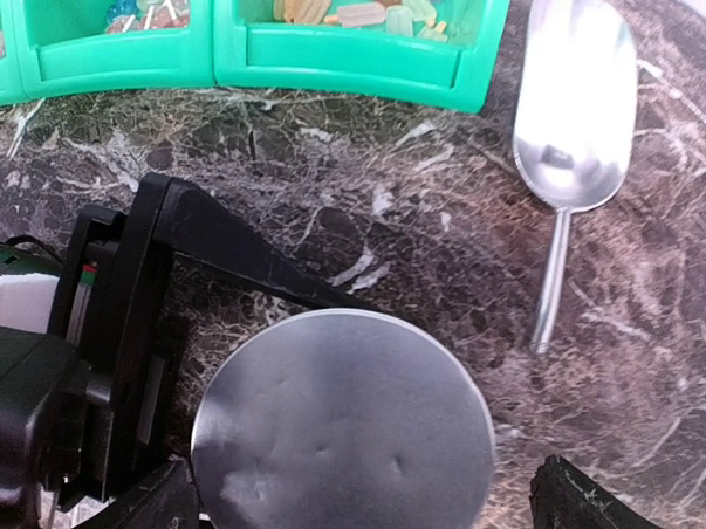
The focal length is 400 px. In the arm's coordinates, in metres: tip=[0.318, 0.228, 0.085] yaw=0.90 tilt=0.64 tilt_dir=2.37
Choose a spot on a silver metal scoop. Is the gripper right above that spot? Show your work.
Silver metal scoop: at (578, 90)
Going straight down, the gripper lands at: (365, 484)
Offset right in the picture: about 0.102 m
Offset up in the picture: about 0.148 m
Picture right, in the arm's axes = (cos(yaw), sin(yaw)) = (cos(0.90), sin(0.90)) = (0.622, 0.783)
Picture up, in the arm's axes = (-sin(yaw), cos(yaw)) = (-0.783, 0.622)
Move = offset right * picture right + offset up * picture up = 0.102 * (0.622, 0.783) + 0.148 * (-0.783, 0.622) = (-0.052, 0.172) m
Goal = tip + move = (0.318, 0.228) + (-0.052, 0.172) = (0.266, 0.400) m
Length of the move = sqrt((-0.052)^2 + 0.172^2) = 0.180 m
Lined up (within 0.02 m)? 0.180 >= 0.02, so no
